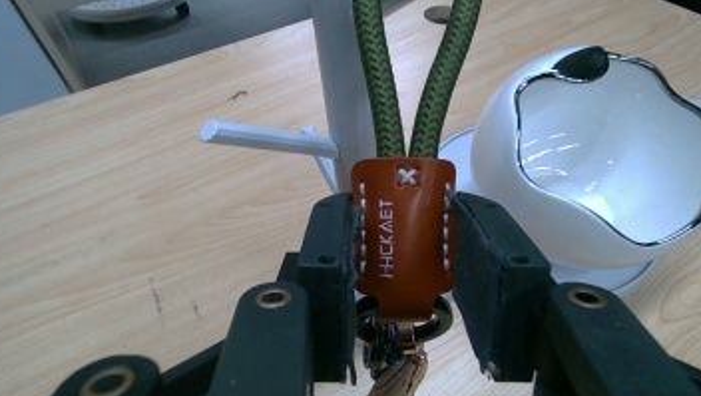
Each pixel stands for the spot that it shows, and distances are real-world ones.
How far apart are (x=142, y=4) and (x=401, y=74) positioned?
5.164 ft

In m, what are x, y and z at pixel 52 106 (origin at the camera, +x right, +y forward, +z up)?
(-0.290, 0.427, 0.089)

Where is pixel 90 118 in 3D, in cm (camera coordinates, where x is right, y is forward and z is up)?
(-24.5, 41.2, 7.5)

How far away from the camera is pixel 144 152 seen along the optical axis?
1.238 ft

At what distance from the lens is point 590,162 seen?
29.8 centimetres

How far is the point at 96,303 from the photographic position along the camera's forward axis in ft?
0.917

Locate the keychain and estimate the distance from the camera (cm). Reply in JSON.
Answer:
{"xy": [403, 227], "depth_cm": 9.2}

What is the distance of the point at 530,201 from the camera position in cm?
21.9

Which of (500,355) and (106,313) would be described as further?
(106,313)

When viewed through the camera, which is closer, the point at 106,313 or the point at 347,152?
the point at 347,152

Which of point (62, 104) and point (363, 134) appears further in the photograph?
point (62, 104)

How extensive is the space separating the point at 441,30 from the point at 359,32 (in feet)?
1.429

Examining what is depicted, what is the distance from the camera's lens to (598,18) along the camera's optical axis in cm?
50.0

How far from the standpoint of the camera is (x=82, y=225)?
1.064 feet

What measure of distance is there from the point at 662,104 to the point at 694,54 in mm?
264

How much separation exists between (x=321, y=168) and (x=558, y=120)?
175 mm

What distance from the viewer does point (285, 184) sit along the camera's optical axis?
0.344m

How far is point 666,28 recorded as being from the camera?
47.9cm
